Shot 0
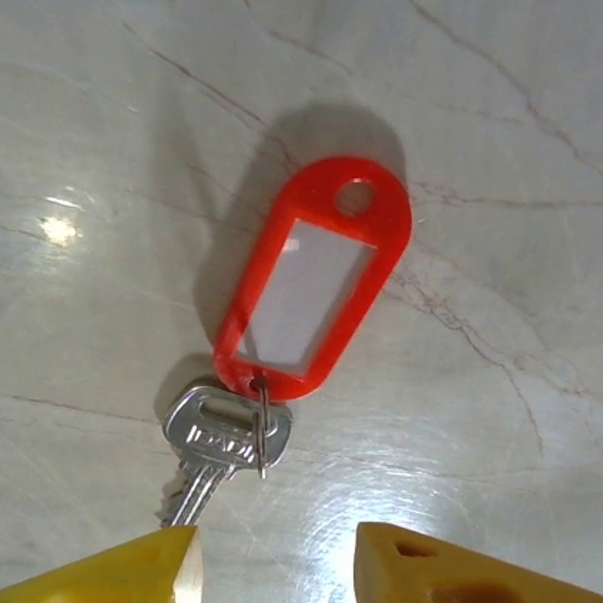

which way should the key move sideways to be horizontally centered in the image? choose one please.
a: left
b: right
b
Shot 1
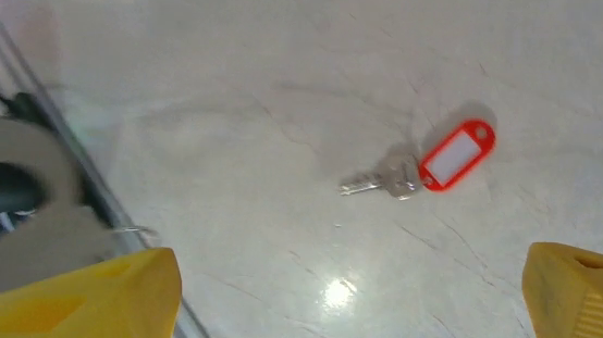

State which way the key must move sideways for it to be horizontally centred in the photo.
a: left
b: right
a
